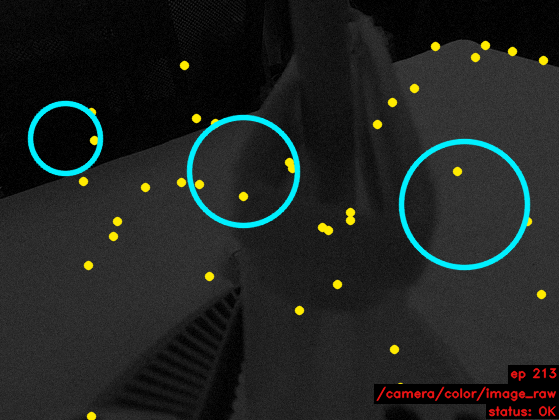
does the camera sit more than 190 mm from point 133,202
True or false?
True.
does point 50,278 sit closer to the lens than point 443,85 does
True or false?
True.
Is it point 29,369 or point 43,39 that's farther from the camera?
Point 43,39.
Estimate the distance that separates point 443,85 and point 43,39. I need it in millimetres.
540 mm.
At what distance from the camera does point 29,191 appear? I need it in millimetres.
438 mm.
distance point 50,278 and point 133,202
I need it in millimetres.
106 mm.
